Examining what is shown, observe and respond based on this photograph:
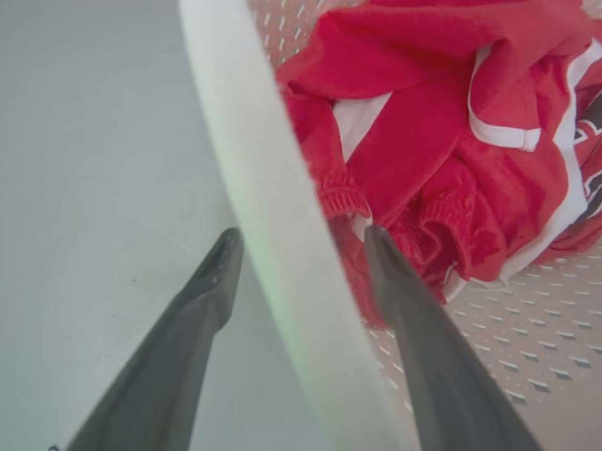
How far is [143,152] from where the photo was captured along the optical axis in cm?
21.5

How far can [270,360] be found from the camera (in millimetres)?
223

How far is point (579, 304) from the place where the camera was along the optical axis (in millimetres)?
171

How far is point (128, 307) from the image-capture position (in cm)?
21.6

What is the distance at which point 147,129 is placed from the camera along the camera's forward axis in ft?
0.703

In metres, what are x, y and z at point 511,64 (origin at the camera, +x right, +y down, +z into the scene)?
(0.103, -0.079, 0.141)

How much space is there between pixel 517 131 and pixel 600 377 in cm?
13.2

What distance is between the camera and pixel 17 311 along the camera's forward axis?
207 millimetres

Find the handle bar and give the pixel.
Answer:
(263, 188)

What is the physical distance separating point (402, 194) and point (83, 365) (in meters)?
0.243

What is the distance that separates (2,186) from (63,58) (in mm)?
96

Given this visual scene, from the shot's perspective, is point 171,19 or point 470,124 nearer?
point 470,124

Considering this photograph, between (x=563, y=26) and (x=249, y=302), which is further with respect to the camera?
(x=249, y=302)

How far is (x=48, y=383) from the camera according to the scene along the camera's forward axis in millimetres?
210

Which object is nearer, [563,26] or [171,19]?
[563,26]

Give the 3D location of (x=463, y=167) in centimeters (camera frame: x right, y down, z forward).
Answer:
(10.4, -3.7, 19.0)

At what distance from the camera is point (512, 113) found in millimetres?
167

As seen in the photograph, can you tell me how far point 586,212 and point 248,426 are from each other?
27.3 centimetres
